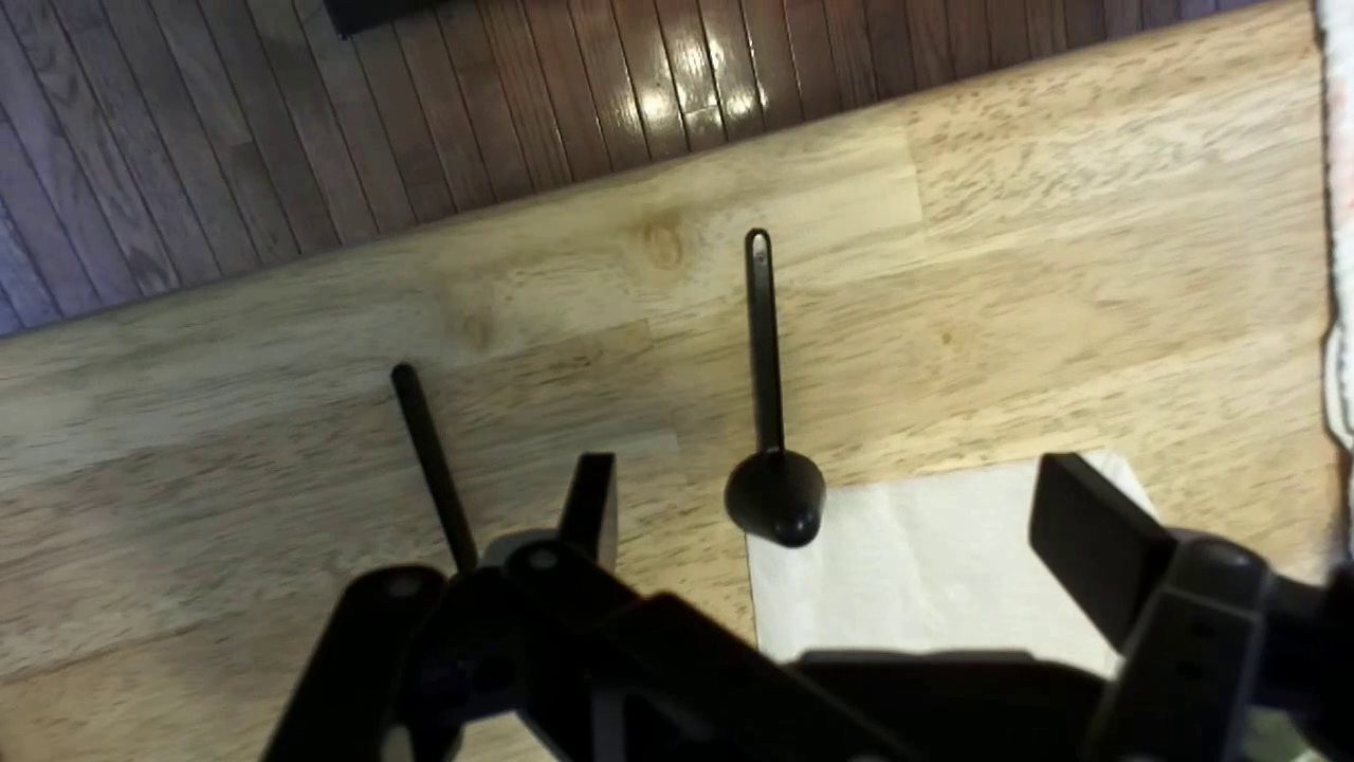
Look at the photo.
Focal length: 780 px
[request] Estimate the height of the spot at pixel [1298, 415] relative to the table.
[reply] 0.0 cm.
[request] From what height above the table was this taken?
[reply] 25.7 cm.
